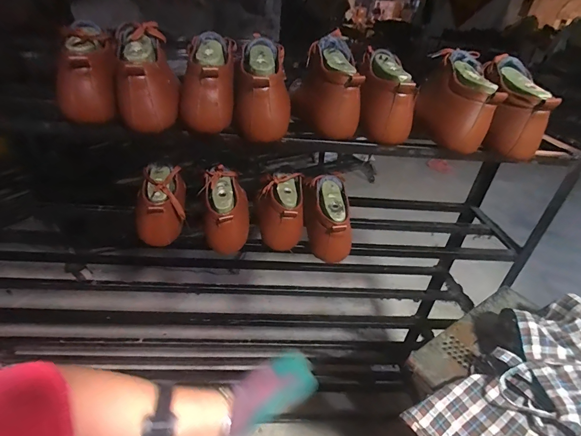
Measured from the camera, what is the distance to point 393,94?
1.711 feet

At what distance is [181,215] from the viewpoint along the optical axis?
2.039 feet

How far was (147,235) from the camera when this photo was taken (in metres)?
0.588

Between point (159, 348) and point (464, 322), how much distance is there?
876mm

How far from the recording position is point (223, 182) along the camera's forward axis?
0.636m

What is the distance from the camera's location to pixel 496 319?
621mm

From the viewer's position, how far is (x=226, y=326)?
1273mm

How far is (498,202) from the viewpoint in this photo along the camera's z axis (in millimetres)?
2461

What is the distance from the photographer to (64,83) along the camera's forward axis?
48.7cm

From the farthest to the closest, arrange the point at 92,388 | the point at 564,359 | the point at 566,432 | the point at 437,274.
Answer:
the point at 437,274
the point at 564,359
the point at 566,432
the point at 92,388

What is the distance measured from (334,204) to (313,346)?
22.84 inches

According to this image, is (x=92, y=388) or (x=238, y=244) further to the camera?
(x=238, y=244)

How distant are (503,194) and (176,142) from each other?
2554 millimetres

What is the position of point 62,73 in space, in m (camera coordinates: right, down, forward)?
(-0.322, -0.204, 0.471)

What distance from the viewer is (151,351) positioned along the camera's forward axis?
1044mm

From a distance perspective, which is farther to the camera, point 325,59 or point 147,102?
point 325,59

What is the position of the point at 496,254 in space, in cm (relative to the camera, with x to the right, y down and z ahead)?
(44.7, 8.0, 72.2)

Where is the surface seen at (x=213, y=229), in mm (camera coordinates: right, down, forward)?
(-137, 21, 590)

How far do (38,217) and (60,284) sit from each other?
0.568 ft

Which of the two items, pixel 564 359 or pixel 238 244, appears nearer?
pixel 564 359

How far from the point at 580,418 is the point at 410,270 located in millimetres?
630

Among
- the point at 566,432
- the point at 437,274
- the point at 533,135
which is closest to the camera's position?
the point at 566,432

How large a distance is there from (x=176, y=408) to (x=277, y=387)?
13.1 centimetres
